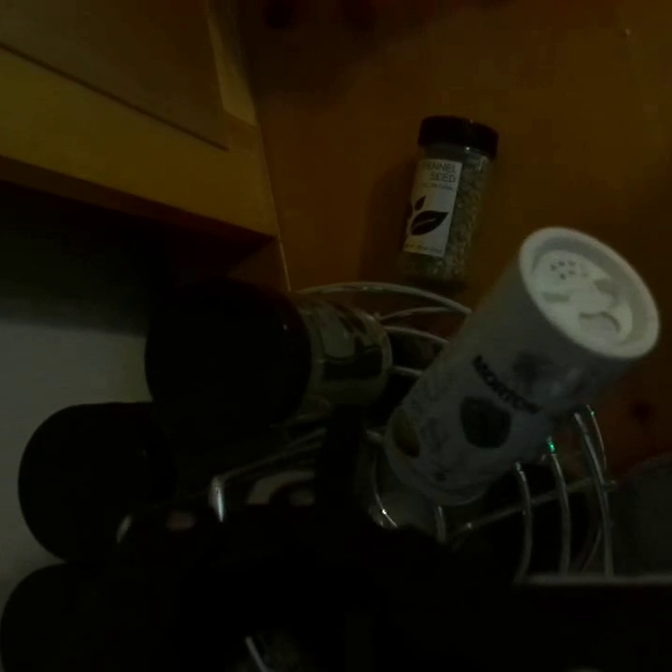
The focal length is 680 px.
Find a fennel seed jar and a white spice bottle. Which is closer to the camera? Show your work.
Fennel seed jar: at (450, 200), depth ≈ 36.6 cm
White spice bottle: at (494, 392), depth ≈ 17.9 cm
Compare the depths: 17.9 < 36.6
Answer: white spice bottle
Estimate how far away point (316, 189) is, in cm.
43.1
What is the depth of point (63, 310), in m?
0.40
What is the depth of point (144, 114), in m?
0.33
